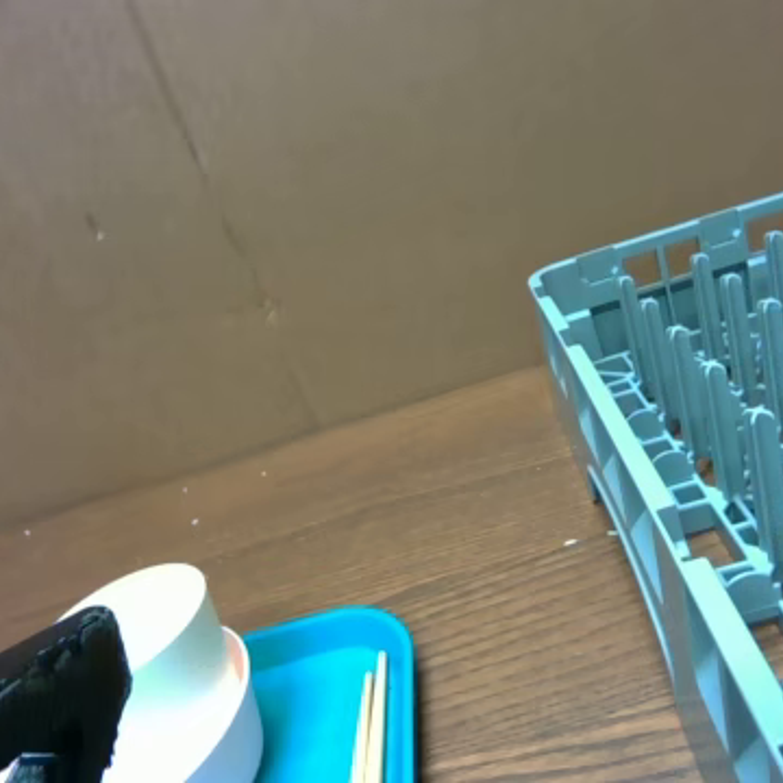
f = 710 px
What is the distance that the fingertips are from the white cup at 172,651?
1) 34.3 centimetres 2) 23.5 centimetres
2)
